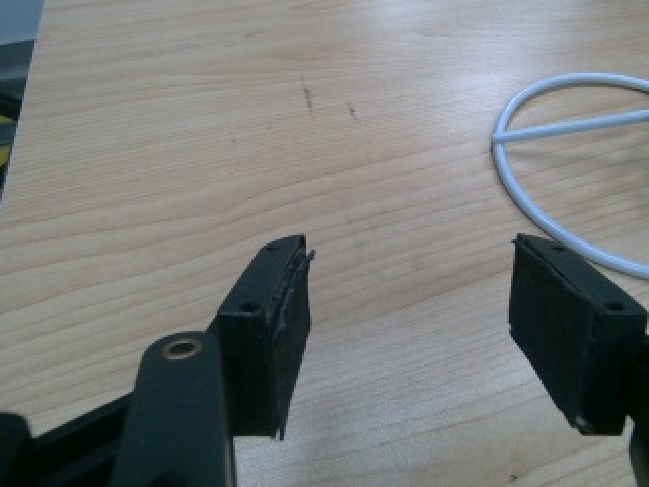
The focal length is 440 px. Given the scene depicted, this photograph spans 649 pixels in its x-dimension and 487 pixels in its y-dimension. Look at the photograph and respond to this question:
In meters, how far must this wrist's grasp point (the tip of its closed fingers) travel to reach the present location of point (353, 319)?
0.061

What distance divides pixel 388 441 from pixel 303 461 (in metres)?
0.027

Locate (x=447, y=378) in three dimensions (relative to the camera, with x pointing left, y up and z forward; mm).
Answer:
(-43, -47, 149)

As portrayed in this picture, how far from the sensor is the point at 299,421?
145mm

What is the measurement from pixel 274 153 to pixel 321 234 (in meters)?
0.056

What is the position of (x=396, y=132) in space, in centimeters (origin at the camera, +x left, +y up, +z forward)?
(-3.7, 5.6, 22.2)

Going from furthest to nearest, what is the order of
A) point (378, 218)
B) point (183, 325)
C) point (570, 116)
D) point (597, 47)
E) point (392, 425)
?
point (597, 47) → point (570, 116) → point (378, 218) → point (183, 325) → point (392, 425)

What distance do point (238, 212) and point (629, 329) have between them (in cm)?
16.1

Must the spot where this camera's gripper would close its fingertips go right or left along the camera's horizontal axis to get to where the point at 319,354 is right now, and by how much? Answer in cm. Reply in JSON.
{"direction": "left", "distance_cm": 2.2}

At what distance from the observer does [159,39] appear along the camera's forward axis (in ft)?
0.942

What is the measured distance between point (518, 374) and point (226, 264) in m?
0.119

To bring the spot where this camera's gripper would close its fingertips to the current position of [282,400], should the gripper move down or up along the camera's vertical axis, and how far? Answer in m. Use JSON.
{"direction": "down", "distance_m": 0.026}

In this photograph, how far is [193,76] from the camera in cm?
26.2

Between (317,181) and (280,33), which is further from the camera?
(280,33)

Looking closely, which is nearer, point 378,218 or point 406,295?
point 406,295

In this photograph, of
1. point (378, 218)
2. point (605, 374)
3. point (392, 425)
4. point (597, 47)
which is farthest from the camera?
point (597, 47)

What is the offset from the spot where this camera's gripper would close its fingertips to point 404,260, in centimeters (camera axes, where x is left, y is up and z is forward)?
(-1.3, -0.5, 6.8)

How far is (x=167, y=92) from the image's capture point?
0.254 metres

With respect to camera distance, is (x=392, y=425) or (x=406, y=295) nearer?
(x=392, y=425)

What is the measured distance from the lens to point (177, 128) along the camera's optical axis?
0.235 metres

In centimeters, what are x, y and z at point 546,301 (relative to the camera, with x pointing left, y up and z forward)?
(-4.4, -1.1, 8.3)

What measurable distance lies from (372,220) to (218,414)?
0.143 m

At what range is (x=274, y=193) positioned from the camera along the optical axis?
204mm

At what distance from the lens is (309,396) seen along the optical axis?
14.9 cm

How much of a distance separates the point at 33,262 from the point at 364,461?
0.154 meters

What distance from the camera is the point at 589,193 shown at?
0.191 metres

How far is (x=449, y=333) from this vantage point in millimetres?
158
